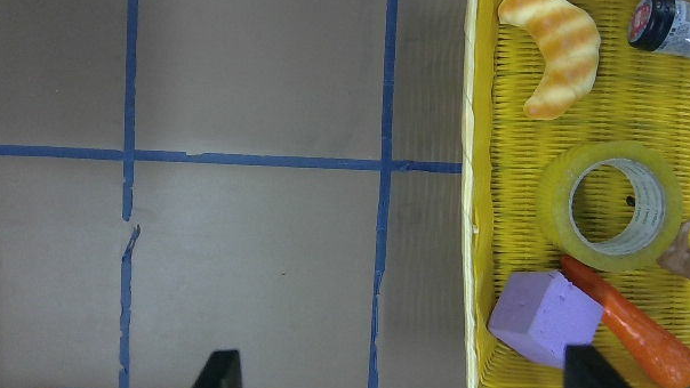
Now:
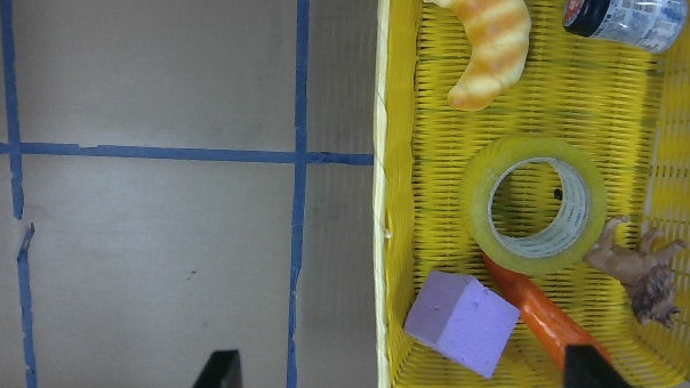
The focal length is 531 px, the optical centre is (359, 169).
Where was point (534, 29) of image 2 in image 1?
[601, 46]
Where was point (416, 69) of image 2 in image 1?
[493, 83]
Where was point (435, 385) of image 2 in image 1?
[521, 383]
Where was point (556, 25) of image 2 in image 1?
[622, 43]
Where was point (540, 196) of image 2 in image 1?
[613, 203]
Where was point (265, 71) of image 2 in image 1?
[356, 86]
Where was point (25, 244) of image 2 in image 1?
[131, 245]
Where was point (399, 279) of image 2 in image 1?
[483, 277]
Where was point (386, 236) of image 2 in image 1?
[474, 231]
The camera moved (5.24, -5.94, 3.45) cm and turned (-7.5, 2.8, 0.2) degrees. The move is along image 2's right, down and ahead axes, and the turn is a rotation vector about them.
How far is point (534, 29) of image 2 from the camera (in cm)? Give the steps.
In image 1: (601, 46)
Lens distortion: small
With the camera's turn undone = (601, 46) rotated by (7.5, -2.8, -0.2) degrees = (579, -27)
Parallax in y = -27 - 29 = -56 px
Pixels from centre = -27 - 169 = -196 px
Depth = (focal length * move down - pixels from centre * move ahead) / parallax = (531 * (-5.94) - (-196) * 3.45) / (-56) = (-3154.14 - (-676.2)) / (-56) = -2477.94 / (-56) = 44.2 cm
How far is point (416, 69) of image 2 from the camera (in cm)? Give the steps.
In image 1: (493, 83)
Lens distortion: small
With the camera's turn undone = (493, 83) rotated by (7.5, -2.8, -0.2) degrees = (469, 11)
Parallax in y = 11 - 69 = -58 px
Pixels from centre = 11 - 169 = -158 px
Depth = (focal length * move down - pixels from centre * move ahead) / parallax = (531 * (-5.94) - (-158) * 3.45) / (-58) = (-3154.14 - (-545.1)) / (-58) = -2609.04 / (-58) = 45.0 cm
